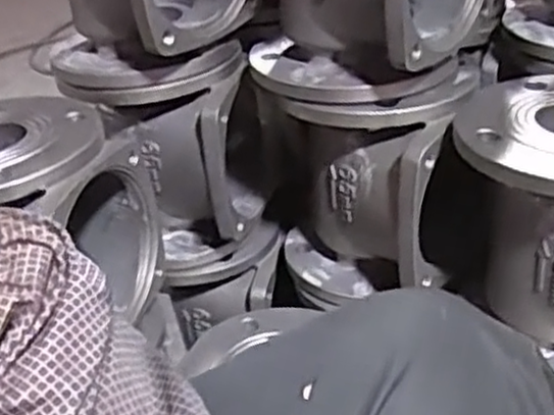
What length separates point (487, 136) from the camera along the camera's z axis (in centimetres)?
55.9

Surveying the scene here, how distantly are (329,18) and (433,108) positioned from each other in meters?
0.11

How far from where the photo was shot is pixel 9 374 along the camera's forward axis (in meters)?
0.26

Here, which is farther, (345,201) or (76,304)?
(345,201)

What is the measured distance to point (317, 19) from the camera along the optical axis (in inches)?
24.16

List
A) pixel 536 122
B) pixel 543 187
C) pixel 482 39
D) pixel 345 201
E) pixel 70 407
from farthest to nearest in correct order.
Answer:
pixel 482 39 → pixel 345 201 → pixel 536 122 → pixel 543 187 → pixel 70 407

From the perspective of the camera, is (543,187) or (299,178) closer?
(543,187)

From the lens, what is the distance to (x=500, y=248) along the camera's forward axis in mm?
604

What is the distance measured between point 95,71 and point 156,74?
54 millimetres

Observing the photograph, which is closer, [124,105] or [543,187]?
[543,187]

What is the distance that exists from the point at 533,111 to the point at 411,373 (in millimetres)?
348

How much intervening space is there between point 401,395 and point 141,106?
0.47 metres

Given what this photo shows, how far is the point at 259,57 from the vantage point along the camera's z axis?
2.245ft

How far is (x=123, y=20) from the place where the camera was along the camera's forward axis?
26.28 inches

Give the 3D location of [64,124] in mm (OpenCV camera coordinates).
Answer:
(-171, -67, 636)

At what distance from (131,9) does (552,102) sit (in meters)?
0.35

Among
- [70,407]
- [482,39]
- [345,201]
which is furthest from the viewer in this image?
[482,39]

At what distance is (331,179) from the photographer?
694 mm

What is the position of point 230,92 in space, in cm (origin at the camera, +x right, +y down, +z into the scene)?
(-4.3, -10.6, 72.1)

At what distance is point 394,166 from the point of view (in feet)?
2.10

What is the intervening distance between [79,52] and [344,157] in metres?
0.26

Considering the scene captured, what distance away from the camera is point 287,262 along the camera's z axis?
770 mm

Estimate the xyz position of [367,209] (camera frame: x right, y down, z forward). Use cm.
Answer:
(7.7, 0.2, 66.4)
